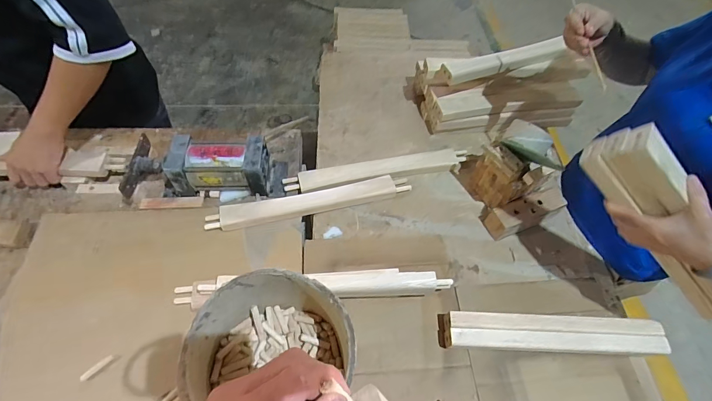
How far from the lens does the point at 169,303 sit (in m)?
0.622

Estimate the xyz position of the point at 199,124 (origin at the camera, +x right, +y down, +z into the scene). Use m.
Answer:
(-0.817, -0.397, 1.845)

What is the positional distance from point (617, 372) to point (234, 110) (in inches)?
73.91

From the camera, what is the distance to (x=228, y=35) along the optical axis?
2.152 m

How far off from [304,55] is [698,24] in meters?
1.796

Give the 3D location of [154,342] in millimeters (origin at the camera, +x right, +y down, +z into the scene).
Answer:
(-336, 236, 590)

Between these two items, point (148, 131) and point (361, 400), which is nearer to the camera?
point (361, 400)

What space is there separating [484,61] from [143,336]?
0.864 m

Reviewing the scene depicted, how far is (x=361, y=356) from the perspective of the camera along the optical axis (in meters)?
0.608

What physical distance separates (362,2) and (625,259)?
219.4 centimetres

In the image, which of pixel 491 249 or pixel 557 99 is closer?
pixel 491 249

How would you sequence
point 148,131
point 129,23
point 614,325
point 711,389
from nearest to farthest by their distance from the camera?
point 614,325
point 148,131
point 711,389
point 129,23

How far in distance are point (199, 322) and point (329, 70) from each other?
29.24 inches

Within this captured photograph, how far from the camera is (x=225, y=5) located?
2.245 m

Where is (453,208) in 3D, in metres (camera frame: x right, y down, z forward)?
(0.213, 0.017, 0.775)

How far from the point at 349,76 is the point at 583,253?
0.703m

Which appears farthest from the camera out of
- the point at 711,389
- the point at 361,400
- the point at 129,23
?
the point at 129,23

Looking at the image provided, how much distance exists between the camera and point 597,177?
502 mm

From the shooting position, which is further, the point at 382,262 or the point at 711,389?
the point at 711,389

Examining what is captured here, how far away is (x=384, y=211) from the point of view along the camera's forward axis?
0.764 metres

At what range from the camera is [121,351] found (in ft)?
1.903

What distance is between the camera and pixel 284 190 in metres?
0.767

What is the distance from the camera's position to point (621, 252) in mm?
711
